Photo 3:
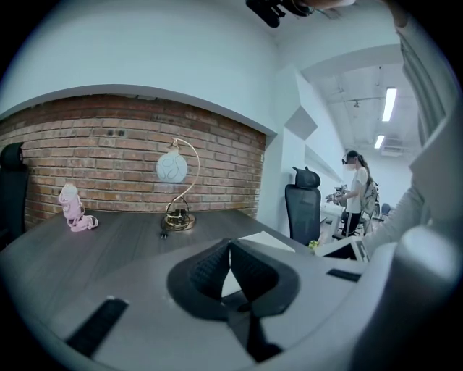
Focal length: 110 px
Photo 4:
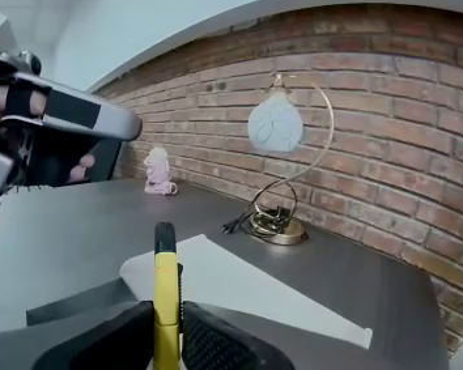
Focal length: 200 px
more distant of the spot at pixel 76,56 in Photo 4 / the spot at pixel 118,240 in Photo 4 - The spot at pixel 76,56 in Photo 4.
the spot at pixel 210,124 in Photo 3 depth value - 26.5 inches.
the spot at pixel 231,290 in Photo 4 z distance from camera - 7.5 inches.
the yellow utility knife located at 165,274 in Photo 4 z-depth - 4.0 inches.
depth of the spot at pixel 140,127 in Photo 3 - 18.3 inches.
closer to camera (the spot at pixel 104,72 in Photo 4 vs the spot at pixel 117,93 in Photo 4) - The spot at pixel 104,72 in Photo 4.
